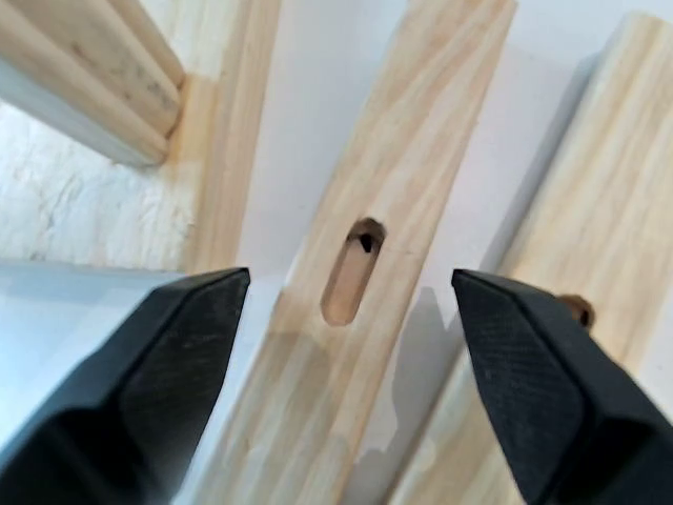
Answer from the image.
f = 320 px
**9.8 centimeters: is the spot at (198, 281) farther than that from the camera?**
nope

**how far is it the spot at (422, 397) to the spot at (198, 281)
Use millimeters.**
That's roughly 82 millimeters.

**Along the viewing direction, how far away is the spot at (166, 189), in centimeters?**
Roughly 9.6 centimeters from the viewpoint.

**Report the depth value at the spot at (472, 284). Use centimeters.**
The depth is 8.5 centimeters.

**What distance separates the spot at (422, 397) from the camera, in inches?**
Around 4.4 inches.

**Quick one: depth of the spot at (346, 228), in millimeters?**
Its depth is about 101 millimeters.

